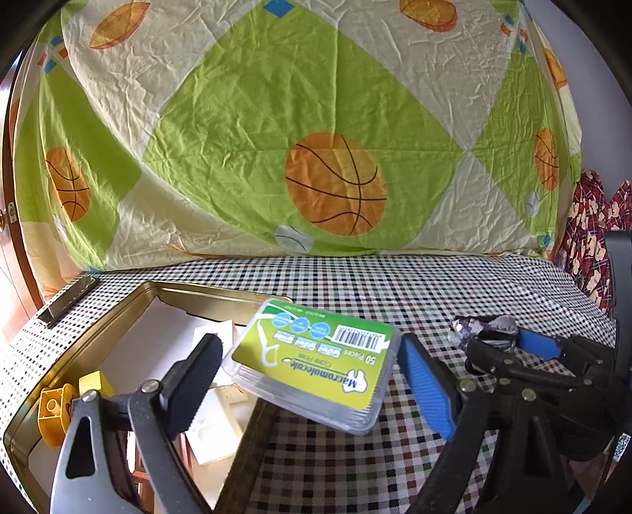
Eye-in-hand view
How far apart, point to point, are the gold tin box at pixel [221, 293] and the green label at pixel [316, 366]?
Options: 692 millimetres | 1405 millimetres | 341 millimetres | 168 millimetres
Answer: 168 millimetres
camera to the gold tin box at pixel [221, 293] distance pls
Options: 23 millimetres | 237 millimetres | 50 millimetres | 109 millimetres
Answer: 237 millimetres
I'd like the distance from the camera to the green label at pixel [316, 366].
Options: 51 millimetres | 186 millimetres | 27 millimetres | 98 millimetres
Answer: 98 millimetres
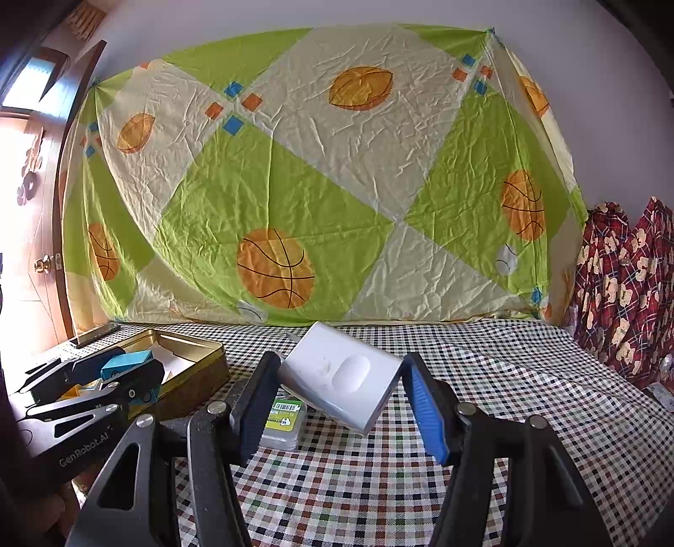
How far apart, point to point, are the checkered tablecloth at pixel [485, 379] and the white charger at pixel [339, 385]?
Options: 291 millimetres | 457 millimetres
Answer: 291 millimetres
camera to the spot at pixel [520, 253] distance pls
Options: 649 millimetres | 917 millimetres | 325 millimetres | 459 millimetres
Answer: 459 millimetres
I'd like the distance from the camera to the white charger at pixel [339, 385].
Options: 100 millimetres | 178 millimetres
Answer: 100 millimetres
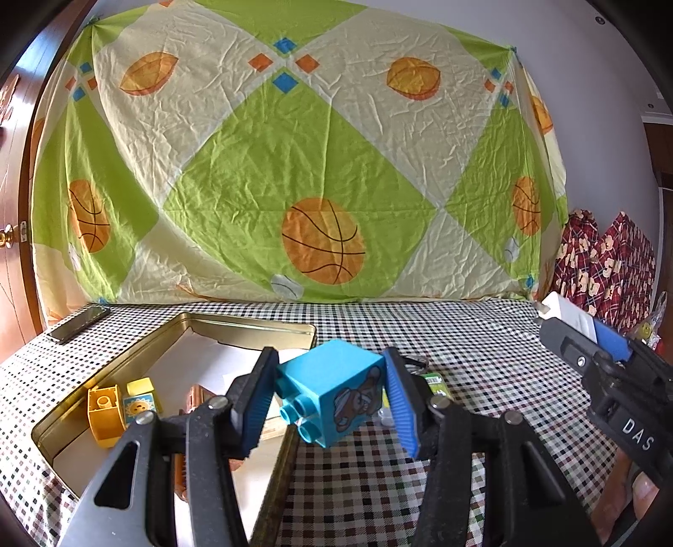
How far apart, point to point, are the gold tin at pixel [236, 322] and the spot at pixel [293, 118]?
Options: 1357 millimetres | 180 millimetres | 353 millimetres | 692 millimetres
Answer: 353 millimetres
camera to the basketball-print sheet at pixel [294, 168] distance pls
Options: 631 millimetres | 406 millimetres | 1524 millimetres | 980 millimetres
Answer: 406 millimetres
I'd like the distance from the camera to the gold tin at pixel [236, 322].
Options: 154 millimetres | 320 millimetres | 664 millimetres
Answer: 320 millimetres
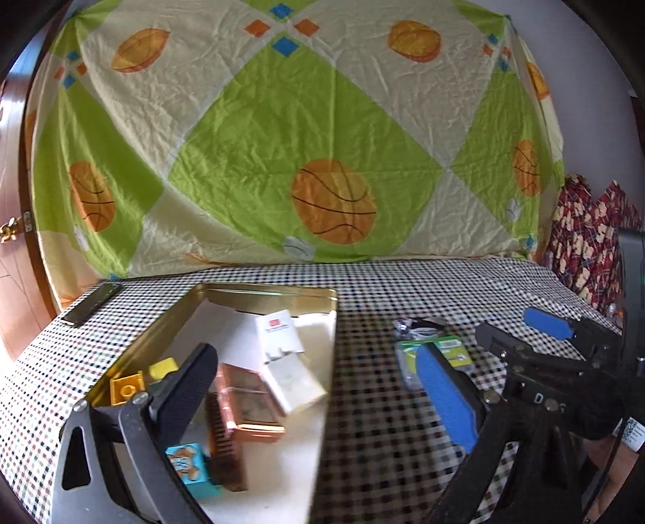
How far apart, point to point, are the spot at pixel [368, 298] and the white box at pixel [283, 350]?
Options: 101 millimetres | 191 millimetres | 28 millimetres | 54 millimetres
Answer: 191 millimetres
camera to the yellow block at pixel [127, 388] distance pls
Options: 208 millimetres | 98 millimetres | 143 millimetres | 303 millimetres
Answer: 143 millimetres
I'd like the distance from the camera to the white box at pixel [283, 350].
Options: 932 millimetres | 457 millimetres | 224 millimetres
Answer: 224 millimetres
